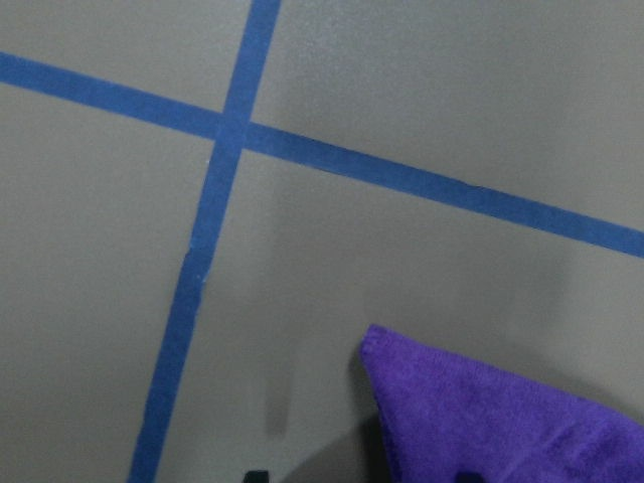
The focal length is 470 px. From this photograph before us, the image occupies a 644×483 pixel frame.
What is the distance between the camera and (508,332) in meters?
0.18

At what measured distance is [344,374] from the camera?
17.5 centimetres

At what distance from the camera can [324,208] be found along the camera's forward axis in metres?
0.17

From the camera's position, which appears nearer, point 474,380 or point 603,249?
point 474,380

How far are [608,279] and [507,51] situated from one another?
97 millimetres

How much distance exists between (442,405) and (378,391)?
22mm

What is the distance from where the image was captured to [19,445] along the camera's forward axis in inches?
6.49

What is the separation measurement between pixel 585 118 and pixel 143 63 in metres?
0.17

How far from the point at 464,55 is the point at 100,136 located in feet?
0.44

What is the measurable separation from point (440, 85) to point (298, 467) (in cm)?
15.3

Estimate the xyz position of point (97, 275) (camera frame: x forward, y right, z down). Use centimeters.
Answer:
(16.5, -8.0, 1.2)

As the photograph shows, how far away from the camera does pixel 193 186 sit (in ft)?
0.55

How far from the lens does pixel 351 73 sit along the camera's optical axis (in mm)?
170

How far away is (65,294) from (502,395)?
15.7cm

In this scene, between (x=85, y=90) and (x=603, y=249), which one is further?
(x=603, y=249)

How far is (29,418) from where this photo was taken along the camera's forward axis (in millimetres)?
165

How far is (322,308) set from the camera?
0.17m

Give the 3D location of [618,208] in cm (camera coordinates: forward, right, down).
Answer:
(18.2, 11.6, -1.2)

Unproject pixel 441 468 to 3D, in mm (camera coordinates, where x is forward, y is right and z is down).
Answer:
(156, 40, 77)

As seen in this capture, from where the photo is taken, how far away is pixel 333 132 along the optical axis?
0.17 meters
